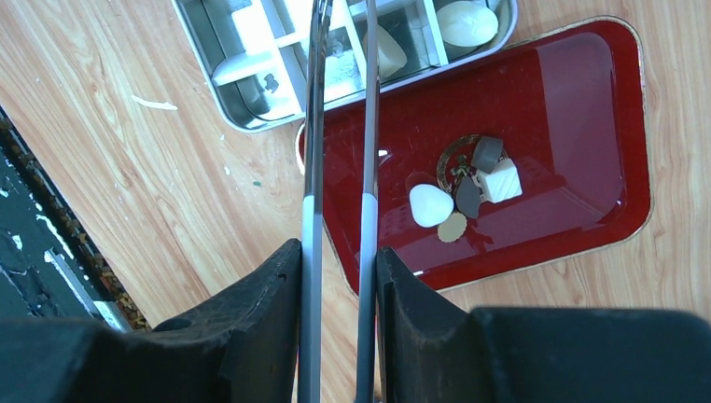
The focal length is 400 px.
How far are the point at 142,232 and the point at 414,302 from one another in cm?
31.2

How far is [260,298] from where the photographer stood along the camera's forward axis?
0.300ft

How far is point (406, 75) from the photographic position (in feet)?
0.902

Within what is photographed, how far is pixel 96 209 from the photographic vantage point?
32.7cm

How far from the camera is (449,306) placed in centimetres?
8.5

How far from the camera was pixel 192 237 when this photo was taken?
0.334 meters

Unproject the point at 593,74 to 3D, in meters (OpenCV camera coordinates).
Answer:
(0.169, -0.090, 0.281)

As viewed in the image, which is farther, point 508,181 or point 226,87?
point 508,181

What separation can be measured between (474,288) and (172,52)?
0.302m

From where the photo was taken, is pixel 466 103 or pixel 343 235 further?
pixel 343 235

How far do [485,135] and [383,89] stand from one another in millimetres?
99

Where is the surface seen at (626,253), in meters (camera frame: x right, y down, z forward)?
(0.226, 0.043, 0.331)

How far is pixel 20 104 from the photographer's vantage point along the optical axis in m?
0.299

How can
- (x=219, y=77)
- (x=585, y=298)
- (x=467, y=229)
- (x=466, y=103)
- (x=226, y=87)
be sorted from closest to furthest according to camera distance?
1. (x=219, y=77)
2. (x=226, y=87)
3. (x=466, y=103)
4. (x=467, y=229)
5. (x=585, y=298)

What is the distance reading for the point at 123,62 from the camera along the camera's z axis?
28.7 centimetres

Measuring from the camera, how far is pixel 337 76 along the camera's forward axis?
0.259m

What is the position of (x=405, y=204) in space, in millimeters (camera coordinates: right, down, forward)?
(40, 3, 317)

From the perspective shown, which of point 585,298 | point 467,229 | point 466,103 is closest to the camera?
point 466,103

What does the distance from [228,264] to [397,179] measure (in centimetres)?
16.2

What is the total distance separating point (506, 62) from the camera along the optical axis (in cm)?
28.0

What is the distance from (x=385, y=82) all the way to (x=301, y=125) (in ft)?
0.231

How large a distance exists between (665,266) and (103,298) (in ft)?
1.616

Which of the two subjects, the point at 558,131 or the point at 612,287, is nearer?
the point at 558,131
